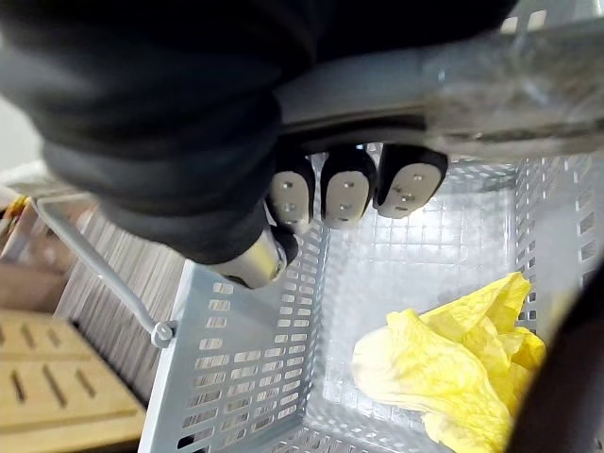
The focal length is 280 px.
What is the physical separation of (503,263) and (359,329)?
150mm

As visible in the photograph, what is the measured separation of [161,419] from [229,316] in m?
0.077

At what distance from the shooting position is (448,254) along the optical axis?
0.934ft

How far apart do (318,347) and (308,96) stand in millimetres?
301

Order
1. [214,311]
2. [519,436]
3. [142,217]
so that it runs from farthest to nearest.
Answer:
1. [214,311]
2. [519,436]
3. [142,217]

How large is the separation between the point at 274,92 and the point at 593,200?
0.167 meters

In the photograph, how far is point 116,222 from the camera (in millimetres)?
66

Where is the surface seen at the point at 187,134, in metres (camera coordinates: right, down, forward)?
(-0.019, -0.018, 0.050)

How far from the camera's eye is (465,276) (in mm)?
272

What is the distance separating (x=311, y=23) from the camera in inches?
1.98

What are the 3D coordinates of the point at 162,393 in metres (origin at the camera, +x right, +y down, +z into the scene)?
(-0.083, 0.098, 0.179)

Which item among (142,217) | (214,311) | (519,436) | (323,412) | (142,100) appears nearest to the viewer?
(142,100)

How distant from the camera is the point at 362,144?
0.079 meters

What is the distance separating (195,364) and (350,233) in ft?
0.714

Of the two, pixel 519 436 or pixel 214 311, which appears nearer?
pixel 519 436

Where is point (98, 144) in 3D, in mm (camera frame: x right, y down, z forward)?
(-34, -16, 50)

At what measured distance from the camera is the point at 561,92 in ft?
0.180

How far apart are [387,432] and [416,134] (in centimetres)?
29.3

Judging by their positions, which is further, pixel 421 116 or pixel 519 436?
pixel 519 436

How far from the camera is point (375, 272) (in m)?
0.315

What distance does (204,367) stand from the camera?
0.679 feet

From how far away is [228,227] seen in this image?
0.069m

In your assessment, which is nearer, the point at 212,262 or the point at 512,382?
the point at 212,262
